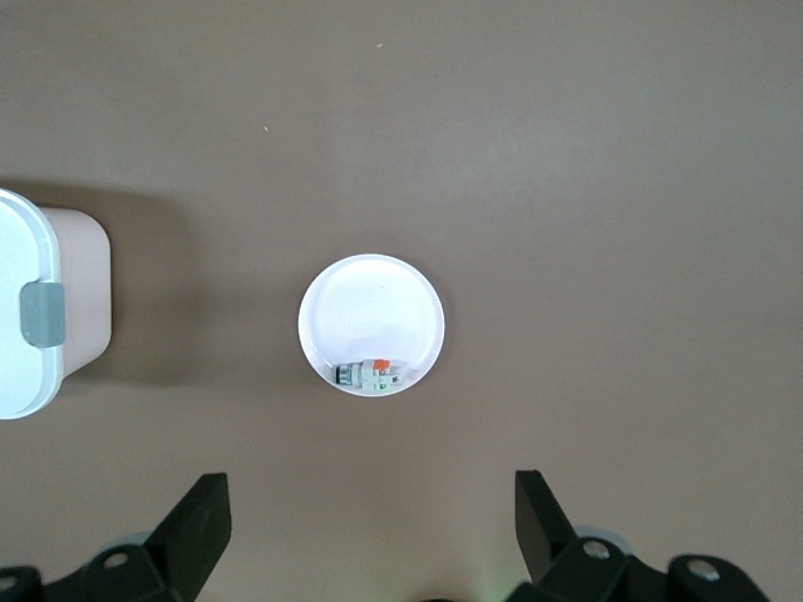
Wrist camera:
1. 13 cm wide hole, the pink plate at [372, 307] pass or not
no
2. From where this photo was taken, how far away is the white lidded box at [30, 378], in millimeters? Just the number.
487
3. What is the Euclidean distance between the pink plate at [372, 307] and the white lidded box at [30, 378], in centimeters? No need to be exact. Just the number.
37
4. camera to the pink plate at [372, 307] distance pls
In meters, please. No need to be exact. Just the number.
0.62
